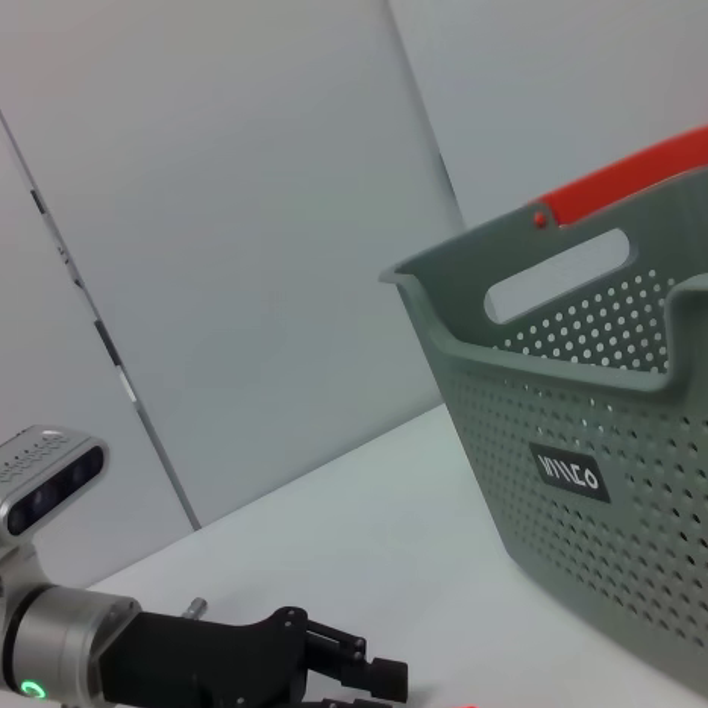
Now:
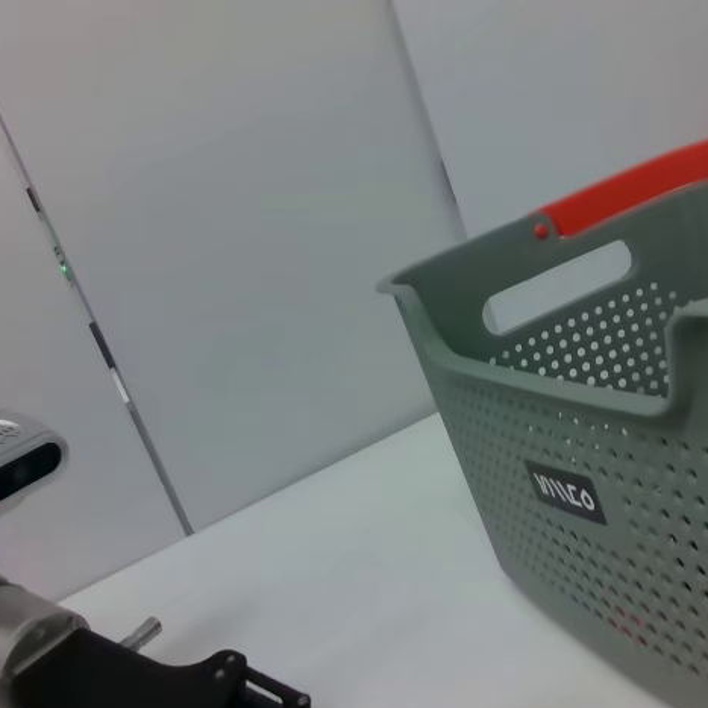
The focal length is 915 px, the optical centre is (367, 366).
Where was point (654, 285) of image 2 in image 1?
[652, 273]
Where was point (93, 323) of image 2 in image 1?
[98, 321]
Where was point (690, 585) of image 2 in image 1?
[693, 558]
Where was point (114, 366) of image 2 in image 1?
[120, 364]
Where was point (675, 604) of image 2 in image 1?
[679, 577]
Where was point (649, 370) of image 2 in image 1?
[649, 356]
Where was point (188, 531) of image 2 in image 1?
[196, 526]
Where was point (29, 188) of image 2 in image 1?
[33, 190]
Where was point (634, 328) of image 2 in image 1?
[634, 315]
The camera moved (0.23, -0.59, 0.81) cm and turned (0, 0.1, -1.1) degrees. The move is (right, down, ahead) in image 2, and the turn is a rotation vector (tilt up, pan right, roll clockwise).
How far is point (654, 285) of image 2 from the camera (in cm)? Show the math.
In image 1: (652, 273)
Lens distortion: small
Corrected for the turn = (652, 273) rotated by (0, -0.1, 1.1) degrees = (652, 279)
Parallax in y = 279 - 285 = -6 px, too small to triangulate
Depth by eye ≈ 61.2 cm
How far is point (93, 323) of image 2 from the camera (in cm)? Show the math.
In image 1: (98, 321)
Lens distortion: small
Corrected for the turn = (98, 321) rotated by (0, -0.1, 1.1) degrees = (97, 316)
Parallax in y = 316 - 323 = -7 px, too small to triangulate
Depth by eye ≈ 83.1 cm
